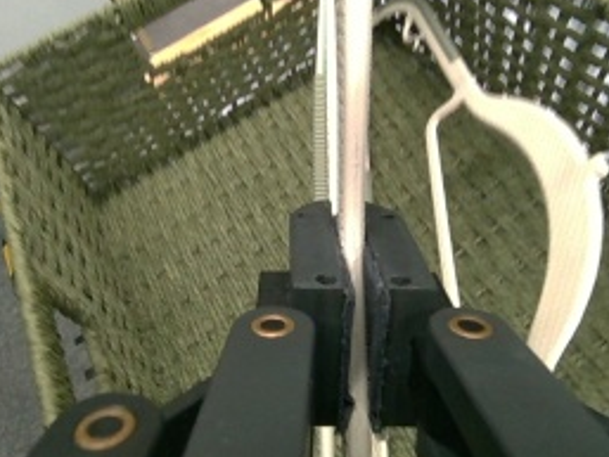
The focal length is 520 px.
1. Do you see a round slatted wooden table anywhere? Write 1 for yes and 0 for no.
0
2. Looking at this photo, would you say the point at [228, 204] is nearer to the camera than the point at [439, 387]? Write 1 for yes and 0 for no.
0
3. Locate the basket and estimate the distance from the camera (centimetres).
[145, 145], 35 centimeters
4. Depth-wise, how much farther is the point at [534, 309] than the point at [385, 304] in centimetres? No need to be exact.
18
